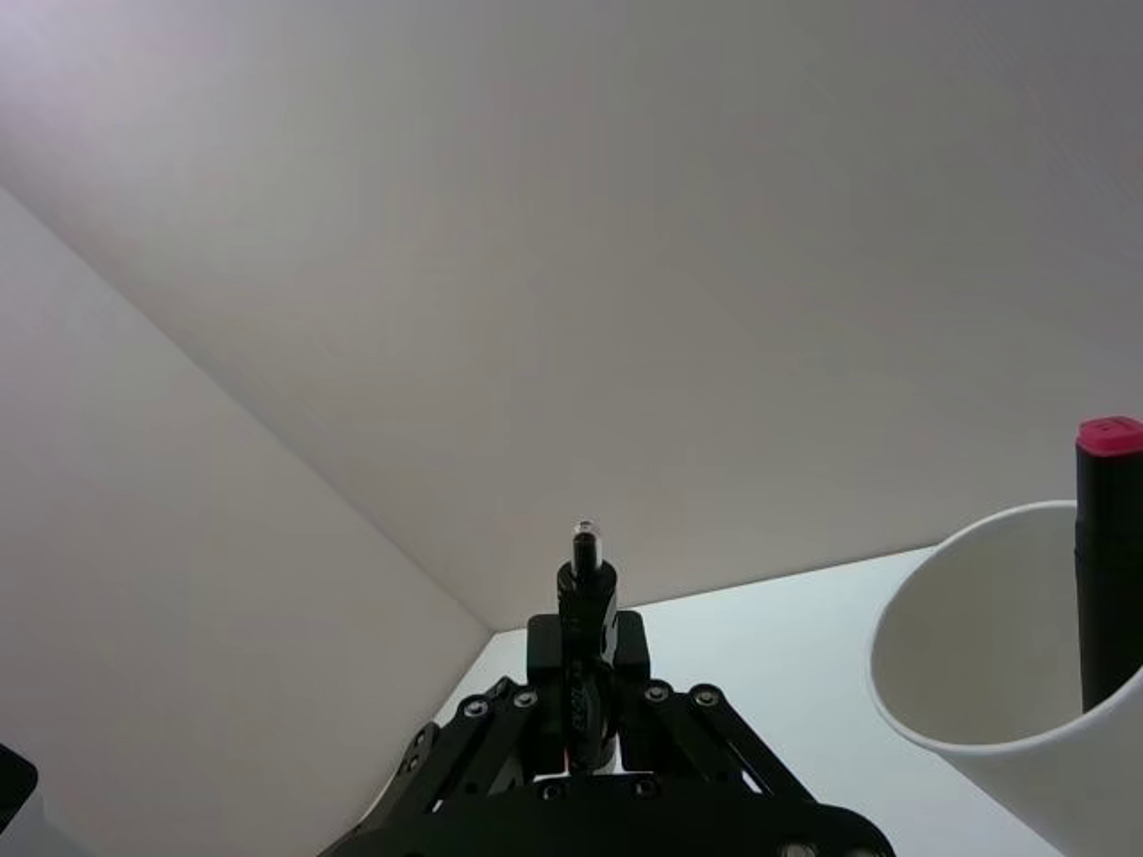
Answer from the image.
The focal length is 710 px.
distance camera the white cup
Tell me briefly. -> I'd say 23.1 cm.
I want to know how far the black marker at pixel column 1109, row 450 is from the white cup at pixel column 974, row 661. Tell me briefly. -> 9.6 cm or so.
